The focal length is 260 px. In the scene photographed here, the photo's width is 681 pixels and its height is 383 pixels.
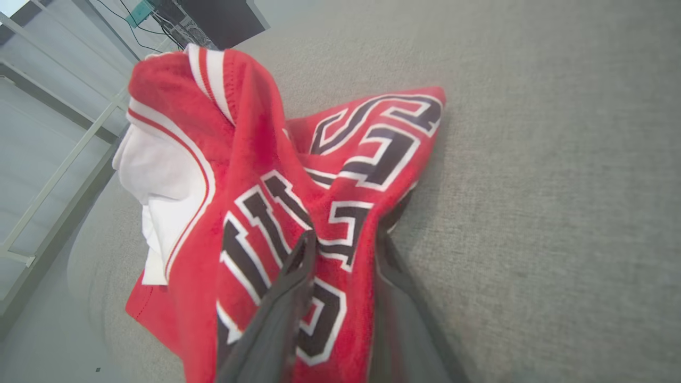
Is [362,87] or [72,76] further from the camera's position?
[72,76]

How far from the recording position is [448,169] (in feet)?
0.38

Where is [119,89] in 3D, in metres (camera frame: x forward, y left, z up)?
(1.579, 1.365, 0.765)

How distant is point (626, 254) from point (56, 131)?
2.21m

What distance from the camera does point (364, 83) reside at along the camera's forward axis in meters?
0.18

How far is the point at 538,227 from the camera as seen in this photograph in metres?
0.09

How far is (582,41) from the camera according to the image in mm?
102

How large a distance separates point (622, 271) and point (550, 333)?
26 millimetres

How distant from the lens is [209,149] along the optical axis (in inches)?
5.65

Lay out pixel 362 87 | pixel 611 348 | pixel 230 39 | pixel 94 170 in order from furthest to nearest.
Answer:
1. pixel 94 170
2. pixel 230 39
3. pixel 362 87
4. pixel 611 348

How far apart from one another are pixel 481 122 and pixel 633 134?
1.98 inches

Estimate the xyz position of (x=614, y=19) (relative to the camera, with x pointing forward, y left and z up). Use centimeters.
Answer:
(9.8, -11.1, 7.8)

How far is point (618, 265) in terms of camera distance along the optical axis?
0.07 meters

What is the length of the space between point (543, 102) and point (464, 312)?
87 millimetres

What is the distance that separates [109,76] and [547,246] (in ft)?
7.31

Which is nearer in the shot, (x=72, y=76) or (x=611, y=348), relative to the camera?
(x=611, y=348)

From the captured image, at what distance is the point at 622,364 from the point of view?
0.06m

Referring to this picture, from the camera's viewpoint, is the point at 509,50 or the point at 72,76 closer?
the point at 509,50

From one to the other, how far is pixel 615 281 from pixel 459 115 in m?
0.09

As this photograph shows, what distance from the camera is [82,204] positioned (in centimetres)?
152.2

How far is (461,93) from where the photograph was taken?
130mm

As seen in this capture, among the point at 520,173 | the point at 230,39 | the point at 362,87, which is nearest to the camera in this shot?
the point at 520,173

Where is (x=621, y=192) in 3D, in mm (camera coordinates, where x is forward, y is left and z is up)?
(75, -84, 6)
